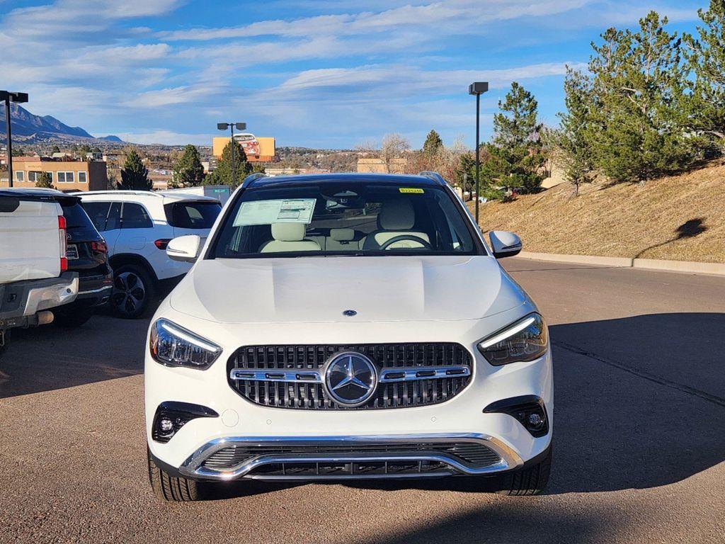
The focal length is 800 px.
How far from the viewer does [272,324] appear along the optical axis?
3566mm

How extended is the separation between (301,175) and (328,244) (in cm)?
90

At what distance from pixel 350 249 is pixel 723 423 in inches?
112

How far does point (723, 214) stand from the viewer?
26.4m

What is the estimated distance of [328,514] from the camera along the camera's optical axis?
3.90 meters

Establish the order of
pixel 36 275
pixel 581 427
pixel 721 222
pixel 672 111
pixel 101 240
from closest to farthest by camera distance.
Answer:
pixel 581 427 < pixel 36 275 < pixel 101 240 < pixel 721 222 < pixel 672 111

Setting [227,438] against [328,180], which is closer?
[227,438]

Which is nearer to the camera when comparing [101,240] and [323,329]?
[323,329]

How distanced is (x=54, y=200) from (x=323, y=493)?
15.1 ft

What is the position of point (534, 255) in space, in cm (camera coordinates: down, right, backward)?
(-62, 644, -2983)

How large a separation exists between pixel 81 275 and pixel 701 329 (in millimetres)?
7182

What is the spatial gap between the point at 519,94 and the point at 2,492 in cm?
5067

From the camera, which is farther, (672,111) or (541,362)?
(672,111)

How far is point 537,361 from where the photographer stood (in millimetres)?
3693

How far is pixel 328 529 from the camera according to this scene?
3.72 meters

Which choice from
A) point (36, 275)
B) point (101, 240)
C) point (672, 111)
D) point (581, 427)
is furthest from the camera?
point (672, 111)

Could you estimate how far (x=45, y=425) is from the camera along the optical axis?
562 cm

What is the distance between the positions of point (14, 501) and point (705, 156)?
35.5 meters

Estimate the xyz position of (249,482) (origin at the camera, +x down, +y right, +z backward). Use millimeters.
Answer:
(1140, -613, -4336)

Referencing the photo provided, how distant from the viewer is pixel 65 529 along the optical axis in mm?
3760

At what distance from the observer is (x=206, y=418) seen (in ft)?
11.5

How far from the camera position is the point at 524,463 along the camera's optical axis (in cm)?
361

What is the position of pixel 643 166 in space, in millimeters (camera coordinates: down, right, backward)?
(-4742, 12609, -35781)
